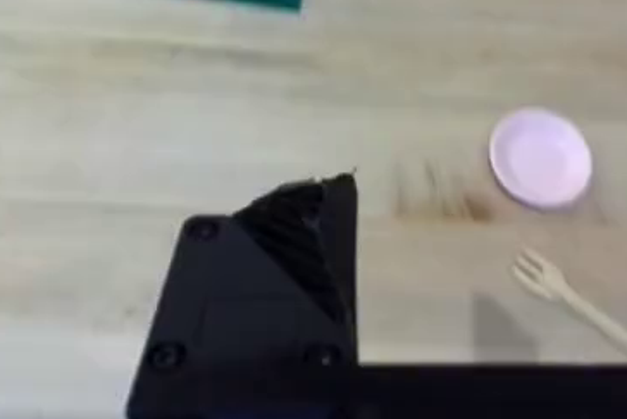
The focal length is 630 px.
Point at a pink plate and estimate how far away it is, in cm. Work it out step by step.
Position in the image: (541, 157)
Endpoints: (490, 158), (591, 158)
Apparent size = 591 - 490 = 101 px
Actual size ≈ 8.0 cm
Distance from the camera = focal length * actual size / apparent size = 630 * 8.0 / 101 = 49.9 cm
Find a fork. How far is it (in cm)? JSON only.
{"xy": [538, 273], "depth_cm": 45.1}
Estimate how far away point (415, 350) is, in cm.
42.1
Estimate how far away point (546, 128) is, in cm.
49.0
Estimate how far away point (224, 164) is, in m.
0.46
